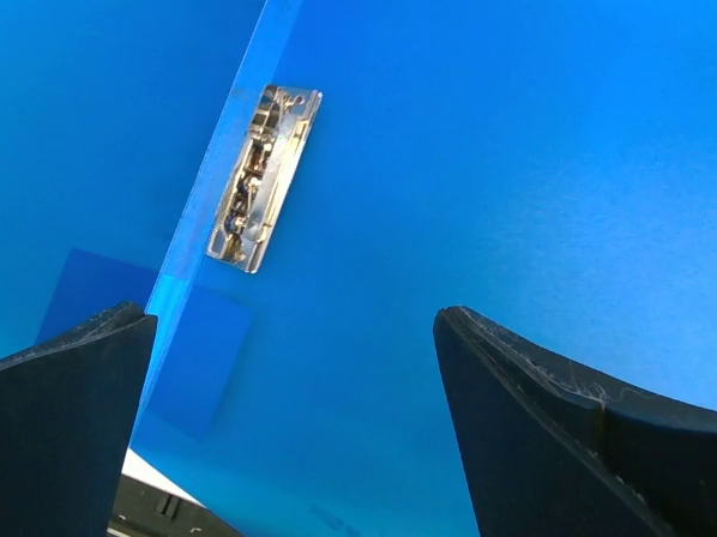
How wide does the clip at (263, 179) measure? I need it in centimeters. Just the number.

3.1

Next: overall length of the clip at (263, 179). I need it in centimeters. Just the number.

10.1

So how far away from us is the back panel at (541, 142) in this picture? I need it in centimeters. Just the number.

27.8

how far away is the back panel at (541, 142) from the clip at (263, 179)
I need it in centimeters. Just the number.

15.1

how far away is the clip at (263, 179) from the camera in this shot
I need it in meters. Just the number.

0.280

